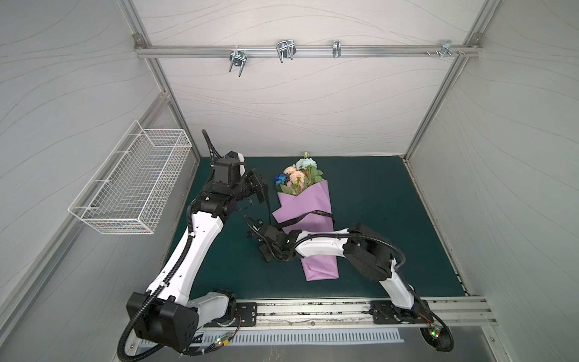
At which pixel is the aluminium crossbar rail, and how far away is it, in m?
(143, 51), 0.789 m
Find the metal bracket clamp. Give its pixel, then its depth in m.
(336, 51), 0.798 m
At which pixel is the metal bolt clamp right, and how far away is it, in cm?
(446, 47), 78.3 cm
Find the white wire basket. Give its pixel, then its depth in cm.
(144, 179), 72.7 cm
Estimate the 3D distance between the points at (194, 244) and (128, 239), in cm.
46.6
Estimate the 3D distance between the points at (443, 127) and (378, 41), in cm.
49.2
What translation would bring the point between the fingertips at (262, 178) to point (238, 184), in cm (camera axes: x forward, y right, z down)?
-15.2, -4.6, 1.5
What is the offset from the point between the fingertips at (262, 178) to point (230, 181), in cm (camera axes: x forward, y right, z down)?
-20.7, -5.3, 0.6
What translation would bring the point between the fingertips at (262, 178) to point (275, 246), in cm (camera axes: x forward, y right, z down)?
-7.0, 5.2, 21.4
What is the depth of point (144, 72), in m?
0.841
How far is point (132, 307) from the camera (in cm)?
38.0
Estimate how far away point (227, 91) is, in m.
0.967
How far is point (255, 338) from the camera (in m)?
0.713
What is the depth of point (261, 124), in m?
1.099
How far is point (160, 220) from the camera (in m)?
0.634
